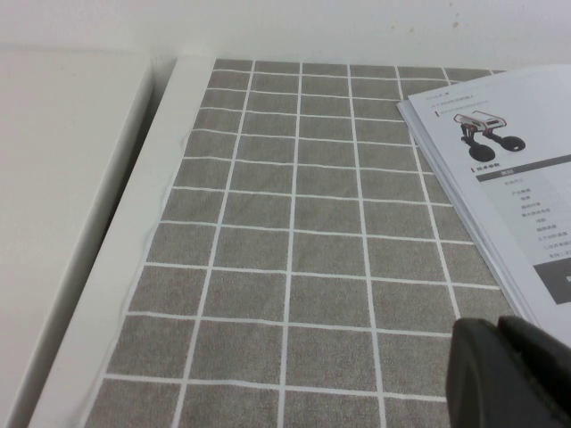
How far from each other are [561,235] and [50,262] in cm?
32.3

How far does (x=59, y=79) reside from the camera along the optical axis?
0.516m

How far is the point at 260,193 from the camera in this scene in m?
0.394

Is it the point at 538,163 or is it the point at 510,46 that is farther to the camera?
the point at 510,46

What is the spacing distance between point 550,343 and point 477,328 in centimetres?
1.2

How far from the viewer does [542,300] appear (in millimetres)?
318

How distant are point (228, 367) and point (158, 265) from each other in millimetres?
88

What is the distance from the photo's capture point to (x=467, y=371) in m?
0.098

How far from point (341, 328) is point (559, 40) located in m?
0.423

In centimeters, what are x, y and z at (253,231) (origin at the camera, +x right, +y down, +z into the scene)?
(-1.9, 0.7, 36.2)

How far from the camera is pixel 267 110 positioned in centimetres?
48.9

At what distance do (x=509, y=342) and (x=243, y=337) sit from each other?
212mm

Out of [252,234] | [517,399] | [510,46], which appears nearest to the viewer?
[517,399]

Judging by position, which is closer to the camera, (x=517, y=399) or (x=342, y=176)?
(x=517, y=399)

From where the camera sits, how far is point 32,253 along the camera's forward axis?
0.341 meters

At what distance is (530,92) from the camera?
0.475m

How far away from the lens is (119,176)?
1.410ft

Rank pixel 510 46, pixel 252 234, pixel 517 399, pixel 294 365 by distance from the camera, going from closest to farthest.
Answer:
pixel 517 399, pixel 294 365, pixel 252 234, pixel 510 46

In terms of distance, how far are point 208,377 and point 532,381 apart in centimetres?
21.4

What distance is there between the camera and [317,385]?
0.275 metres

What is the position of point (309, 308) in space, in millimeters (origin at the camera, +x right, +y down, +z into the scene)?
(16, 51, 312)

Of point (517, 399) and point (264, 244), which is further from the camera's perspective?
point (264, 244)

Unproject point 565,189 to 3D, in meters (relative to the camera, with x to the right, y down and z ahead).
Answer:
(0.197, -0.022, 0.378)
